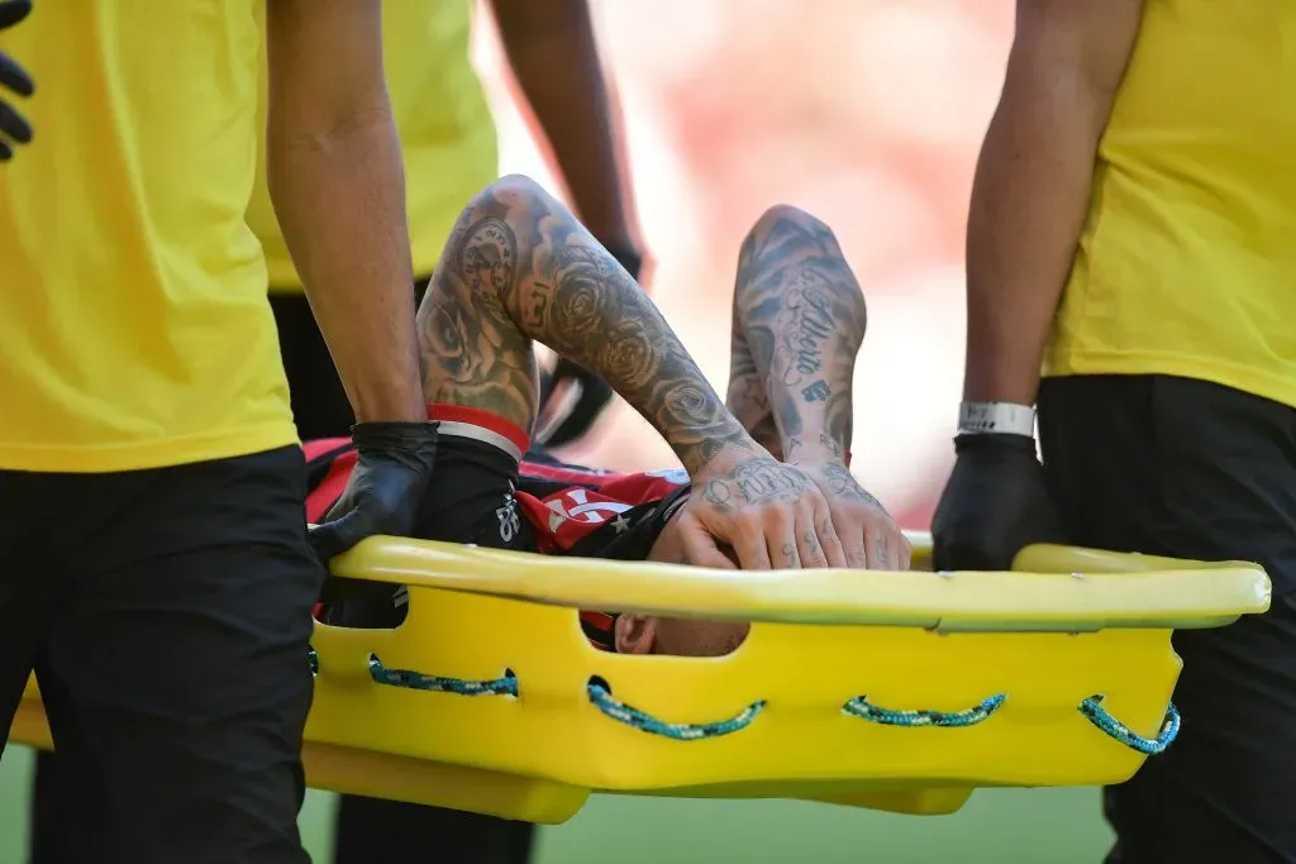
What is the distance between the black glove seen at column 584, row 376 and the yellow stretcher seen at column 766, row 698, measured point to point in feet? No need to be exact. Number only.
3
Check if the injured soccer player is closer to camera than the blue rope on stretcher seen at column 748, row 712. Answer yes or no.
no
For this image, determine the depth of the black glove seen at column 584, row 376. Report lengths in feet. No need to be exact. Number only.
9
Compute the depth of the yellow stretcher seen at column 766, row 698 in camera coordinates. Report lengths in feet. No need to be exact. Number only.
6
Work out which of the black fabric glove cuff seen at column 395, row 435 and the yellow stretcher handle seen at column 844, row 592 is closer to the camera.
yellow stretcher handle
